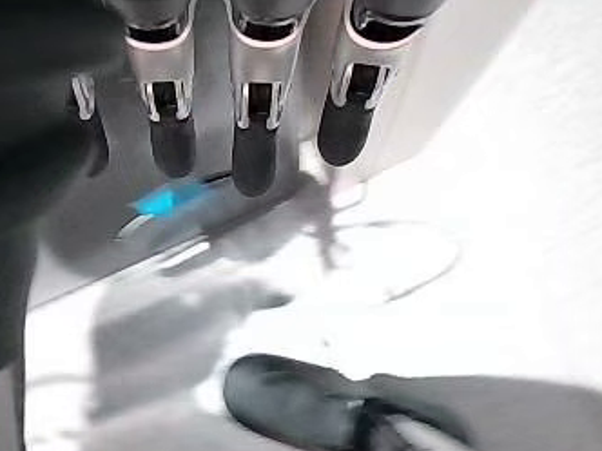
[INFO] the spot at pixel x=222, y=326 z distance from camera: 50.1 cm
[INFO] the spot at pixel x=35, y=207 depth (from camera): 6.4 cm
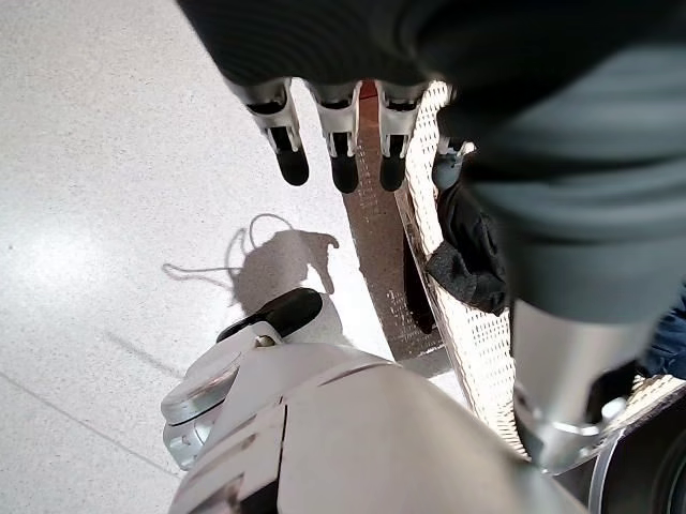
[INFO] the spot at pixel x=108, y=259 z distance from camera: 58.3 cm
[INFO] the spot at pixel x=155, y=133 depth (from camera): 58.7 cm
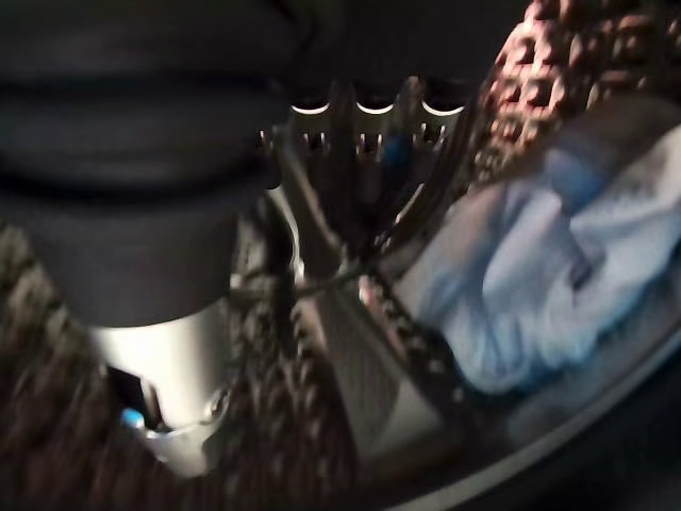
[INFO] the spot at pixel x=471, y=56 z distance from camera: 7.6 cm
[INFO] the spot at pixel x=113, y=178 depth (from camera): 5.6 cm
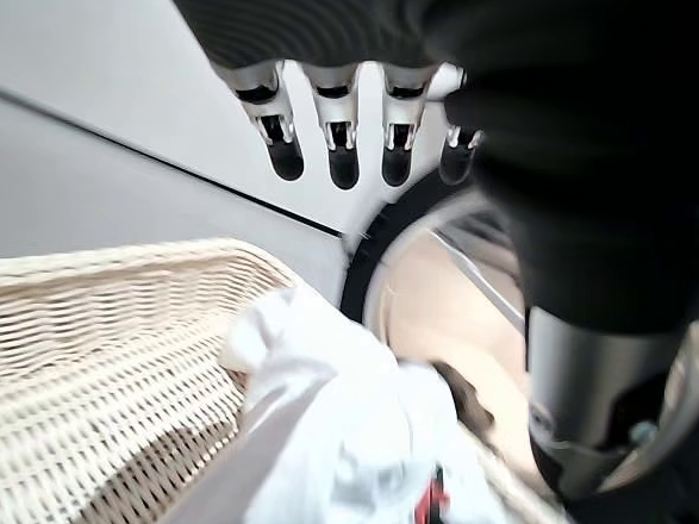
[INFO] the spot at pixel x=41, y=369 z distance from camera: 23.7 cm
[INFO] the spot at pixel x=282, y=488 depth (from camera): 14.1 cm
